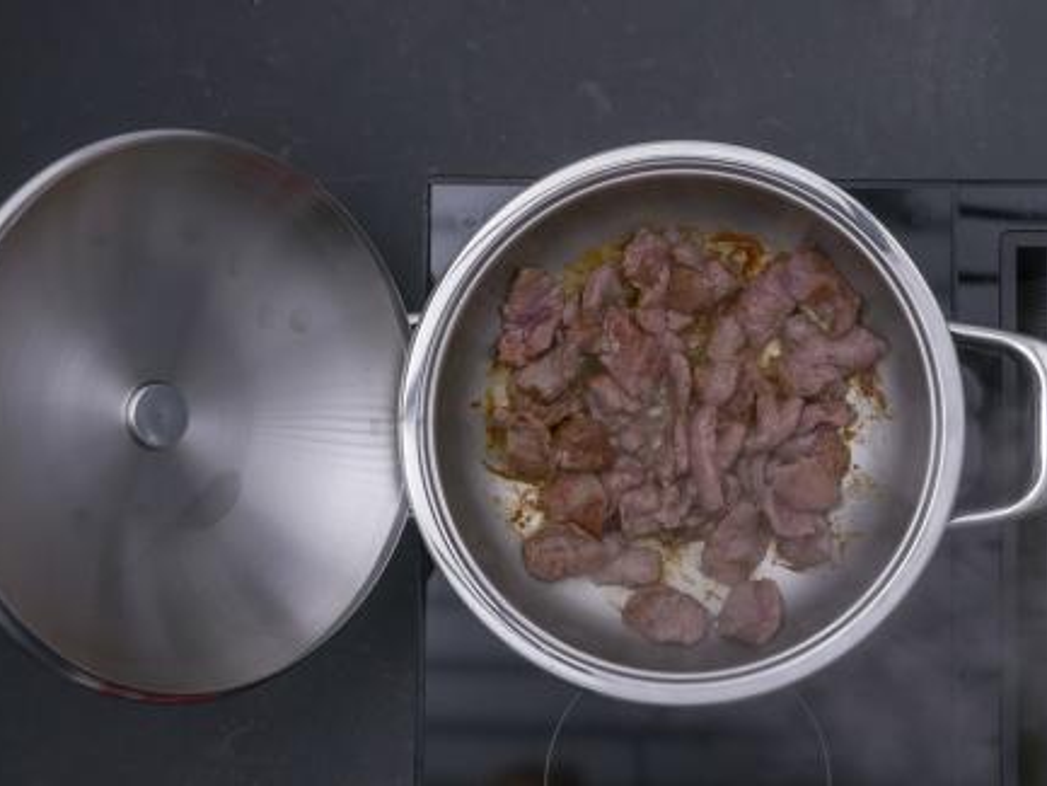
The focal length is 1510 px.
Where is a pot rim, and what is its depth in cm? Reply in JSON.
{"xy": [460, 296], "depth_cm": 66.1}
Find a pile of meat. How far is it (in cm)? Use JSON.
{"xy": [683, 419], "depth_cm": 70.6}
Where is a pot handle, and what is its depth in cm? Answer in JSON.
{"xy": [1045, 424], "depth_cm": 66.1}
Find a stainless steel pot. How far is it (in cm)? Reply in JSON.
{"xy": [883, 443], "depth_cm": 72.6}
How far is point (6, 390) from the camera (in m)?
0.633
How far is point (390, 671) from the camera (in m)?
0.759
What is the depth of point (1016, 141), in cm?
75.5
